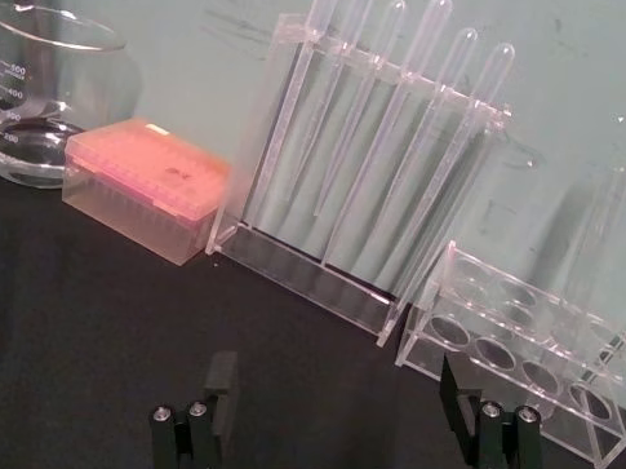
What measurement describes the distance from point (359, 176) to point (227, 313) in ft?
0.48

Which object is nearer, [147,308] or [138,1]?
[147,308]

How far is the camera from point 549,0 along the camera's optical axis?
0.32 metres

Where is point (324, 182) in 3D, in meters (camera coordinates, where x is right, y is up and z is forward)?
(0.010, 0.042, 0.413)

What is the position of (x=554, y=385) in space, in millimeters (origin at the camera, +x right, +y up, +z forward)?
(181, -113, 384)

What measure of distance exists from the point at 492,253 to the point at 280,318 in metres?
0.17

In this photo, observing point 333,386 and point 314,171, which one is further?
point 314,171

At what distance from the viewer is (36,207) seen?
371 mm

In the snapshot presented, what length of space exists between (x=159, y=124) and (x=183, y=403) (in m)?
0.26

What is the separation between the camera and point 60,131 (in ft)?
1.22

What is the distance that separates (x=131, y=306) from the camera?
1.067 feet

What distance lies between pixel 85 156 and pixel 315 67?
0.593ft

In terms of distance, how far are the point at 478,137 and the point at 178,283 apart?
234mm

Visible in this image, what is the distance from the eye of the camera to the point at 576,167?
0.35 m

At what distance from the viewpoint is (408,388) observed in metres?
0.35

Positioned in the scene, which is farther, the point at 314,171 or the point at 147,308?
the point at 314,171

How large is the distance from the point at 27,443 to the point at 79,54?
9.70 inches

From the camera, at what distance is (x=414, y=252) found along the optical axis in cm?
41.4

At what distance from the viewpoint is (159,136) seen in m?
0.42

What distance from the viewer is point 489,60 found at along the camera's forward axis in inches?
13.27

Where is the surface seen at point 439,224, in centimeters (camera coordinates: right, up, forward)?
(9.9, 0.8, 39.9)
